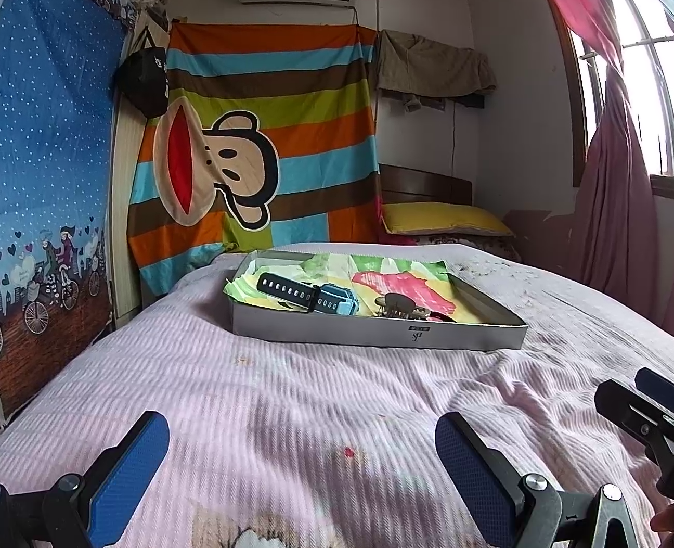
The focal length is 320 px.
* **closer one (the spot at (x=115, y=162), the spot at (x=55, y=399)):** The spot at (x=55, y=399).
* **distance between the spot at (x=518, y=139) and the spot at (x=85, y=420):** 199.7 cm.
* **the spot at (x=551, y=404)-the spot at (x=103, y=143) closer to camera:** The spot at (x=551, y=404).
